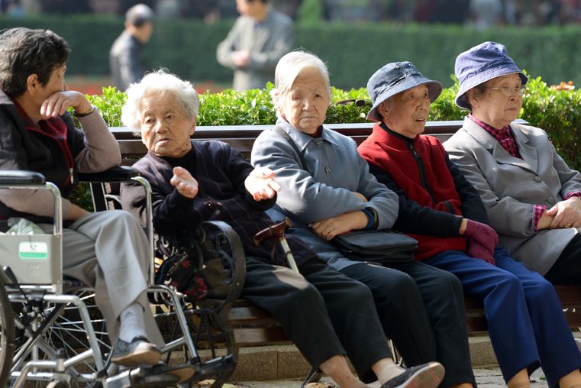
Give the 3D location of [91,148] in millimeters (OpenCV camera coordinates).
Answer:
(-812, -186, 10280)

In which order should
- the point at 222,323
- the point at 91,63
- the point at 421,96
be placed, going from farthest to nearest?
1. the point at 91,63
2. the point at 421,96
3. the point at 222,323

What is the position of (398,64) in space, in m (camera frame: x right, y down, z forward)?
(0.49, -0.59, 11.54)

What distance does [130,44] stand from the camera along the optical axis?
97.5ft

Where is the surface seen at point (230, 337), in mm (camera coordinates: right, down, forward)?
(-229, 553, 9660)

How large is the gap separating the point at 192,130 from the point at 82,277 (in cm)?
127

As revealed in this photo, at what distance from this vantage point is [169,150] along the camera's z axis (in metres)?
10.5

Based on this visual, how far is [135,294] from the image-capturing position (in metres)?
9.23

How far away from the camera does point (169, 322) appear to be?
34.8ft

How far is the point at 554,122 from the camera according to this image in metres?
14.0

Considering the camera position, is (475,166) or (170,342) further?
(475,166)

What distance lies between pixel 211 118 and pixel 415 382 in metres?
3.87

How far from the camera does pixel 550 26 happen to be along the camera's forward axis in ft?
197

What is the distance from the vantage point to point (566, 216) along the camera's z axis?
11.6 metres

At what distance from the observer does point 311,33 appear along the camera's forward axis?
6099 centimetres

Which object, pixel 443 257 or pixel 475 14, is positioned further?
pixel 475 14

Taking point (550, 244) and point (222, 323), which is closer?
point (222, 323)

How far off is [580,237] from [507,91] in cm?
90

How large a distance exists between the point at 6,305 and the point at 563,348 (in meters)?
2.64

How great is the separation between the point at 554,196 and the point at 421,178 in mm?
888

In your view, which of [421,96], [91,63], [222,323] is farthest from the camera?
[91,63]

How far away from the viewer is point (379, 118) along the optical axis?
1167cm

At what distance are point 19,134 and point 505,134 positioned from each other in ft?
10.6
